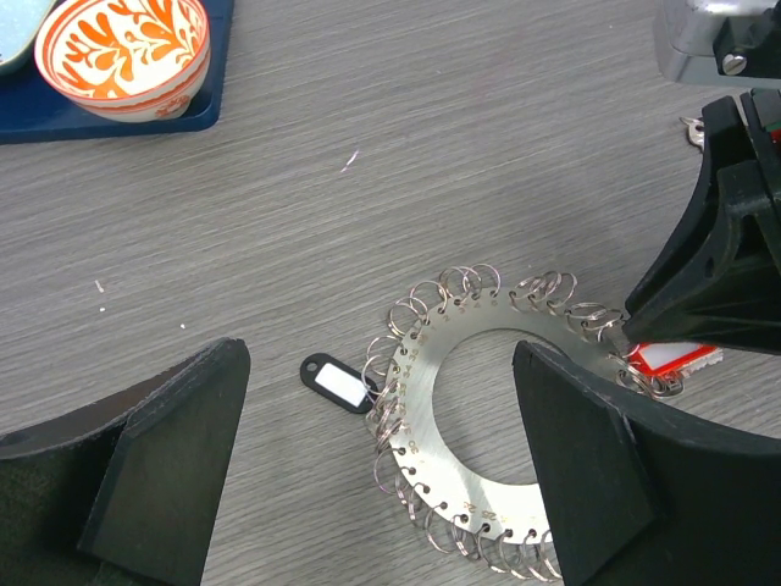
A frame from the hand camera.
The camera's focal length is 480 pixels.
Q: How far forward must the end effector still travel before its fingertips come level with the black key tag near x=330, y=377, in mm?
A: Approx. 56 mm.
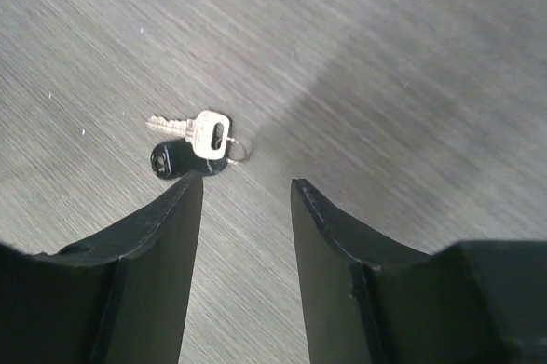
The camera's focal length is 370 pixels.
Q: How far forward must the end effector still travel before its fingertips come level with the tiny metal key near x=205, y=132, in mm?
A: Approx. 47 mm.
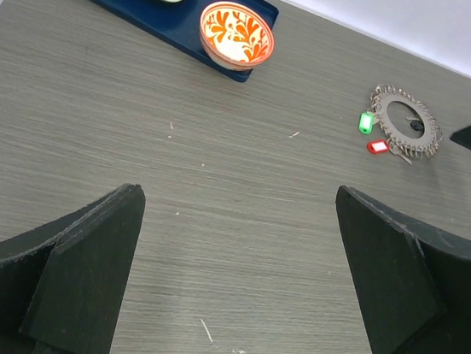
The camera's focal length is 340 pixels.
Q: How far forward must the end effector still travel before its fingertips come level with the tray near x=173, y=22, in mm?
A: Approx. 407 mm.
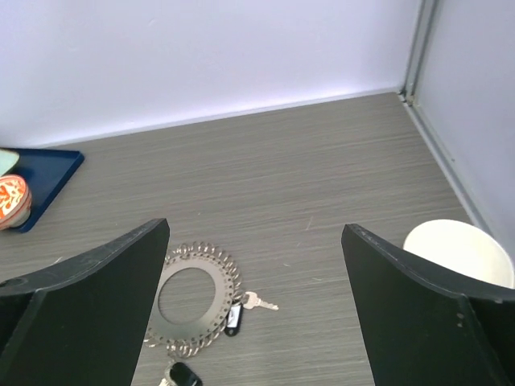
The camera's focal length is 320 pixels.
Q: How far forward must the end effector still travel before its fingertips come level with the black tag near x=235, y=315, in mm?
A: Approx. 62 mm.
